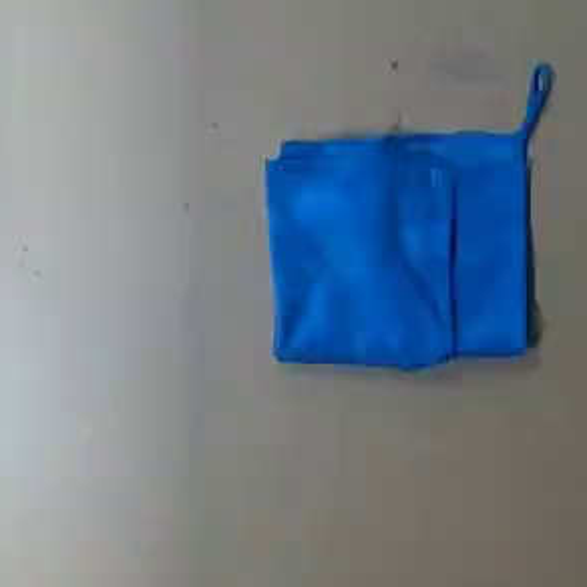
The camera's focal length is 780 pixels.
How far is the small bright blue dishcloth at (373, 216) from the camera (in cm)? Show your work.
True size ≈ 17.0 cm
Endpoints: (268, 216), (529, 216)
Size in pixels = 529 - 268 = 261 px
Distance = focal length × true size / size in pixels = 780 × 17.0 / 261 = 50.8 cm
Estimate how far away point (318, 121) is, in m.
0.504
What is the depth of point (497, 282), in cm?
51.3
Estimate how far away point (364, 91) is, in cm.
49.9
